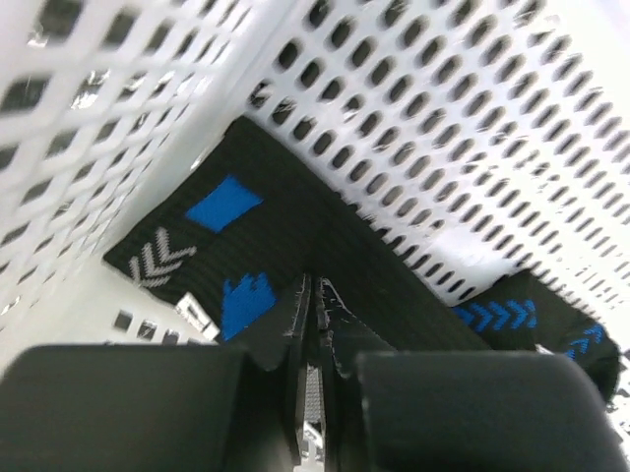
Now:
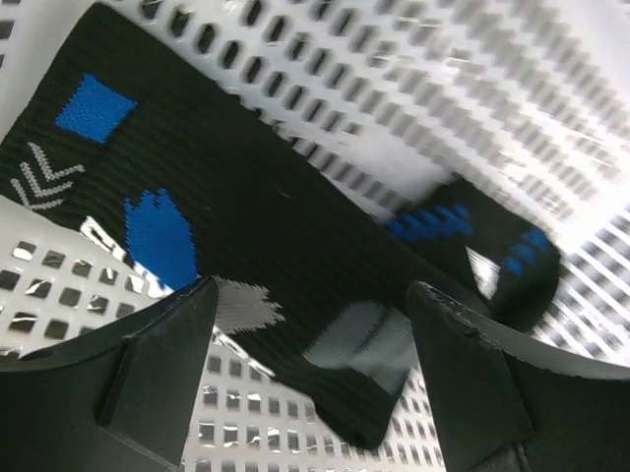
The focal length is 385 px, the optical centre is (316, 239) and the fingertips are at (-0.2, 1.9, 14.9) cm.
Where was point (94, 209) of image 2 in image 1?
[194, 288]
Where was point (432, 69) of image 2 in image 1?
[512, 176]
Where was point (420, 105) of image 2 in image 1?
[500, 207]
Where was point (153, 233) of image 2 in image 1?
[246, 316]
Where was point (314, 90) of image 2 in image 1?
[411, 192]
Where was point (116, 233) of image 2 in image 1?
[212, 312]
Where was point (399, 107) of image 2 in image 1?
[481, 208]
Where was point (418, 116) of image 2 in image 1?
[497, 217]
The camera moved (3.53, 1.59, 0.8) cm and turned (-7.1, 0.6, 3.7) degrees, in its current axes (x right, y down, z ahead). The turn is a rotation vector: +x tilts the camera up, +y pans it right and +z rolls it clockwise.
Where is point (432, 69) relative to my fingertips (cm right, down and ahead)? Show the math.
In image 1: (512, 176)
Lens distortion: small
Without the rotation = (512, 176) rotated by (7.1, -0.6, -3.7) degrees = (507, 113)
Disparity in x = 507 - 432 = 75 px
Pixels from centre = 507 - 316 = 191 px
Depth = (focal length × move right - pixels from centre × move ahead) / disparity = (385 × 3.53 - 191 × 0.8) / 75 = (1359.05 - 152.8) / 75 = 1206.25 / 75 = 16.1 cm
Right of the camera = (x - centre x) × depth / focal length = (432 - 316) × 16.1 / 385 = 4.9 cm
Down from the camera = (y - centre y) × depth / focal length = (69 - 239) × 16.1 / 385 = -7.1 cm
Offset = (right, down, depth) - fingertips = (4.9, -7.1, 16.1) - (-0.2, 1.9, 14.9) = (5.1, -9.0, 1.2) cm
Would the fingertips close on that exact spot? no
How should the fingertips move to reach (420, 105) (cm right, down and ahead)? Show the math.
In image 1: (500, 207)
Lens distortion: small
Without the rotation = (500, 207) rotated by (7.1, -0.6, -3.7) degrees = (495, 147)
Disparity in x = 495 - 420 = 75 px
Pixels from centre = 495 - 316 = 179 px
Depth = (focal length × move right - pixels from centre × move ahead) / disparity = (385 × 3.53 - 179 × 0.8) / 75 = (1359.05 - 143.2) / 75 = 1215.85 / 75 = 16.2 cm
Right of the camera = (x - centre x) × depth / focal length = (420 - 316) × 16.2 / 385 = 4.4 cm
Down from the camera = (y - centre y) × depth / focal length = (105 - 239) × 16.2 / 385 = -5.6 cm
Offset = (right, down, depth) - fingertips = (4.4, -5.6, 16.2) - (-0.2, 1.9, 14.9) = (4.6, -7.5, 1.3) cm
Would the fingertips close on that exact spot? no
